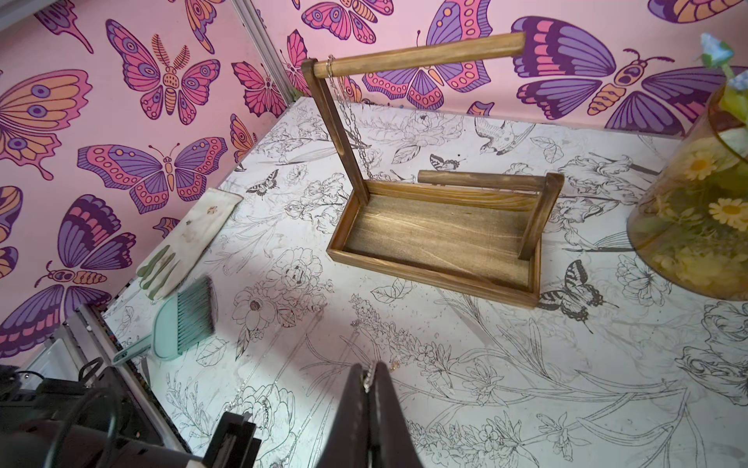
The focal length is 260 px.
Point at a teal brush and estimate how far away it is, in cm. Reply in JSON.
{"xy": [183, 324], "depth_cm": 46.9}
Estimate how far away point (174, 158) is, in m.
0.649
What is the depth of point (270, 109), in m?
0.828
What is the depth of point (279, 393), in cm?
37.2
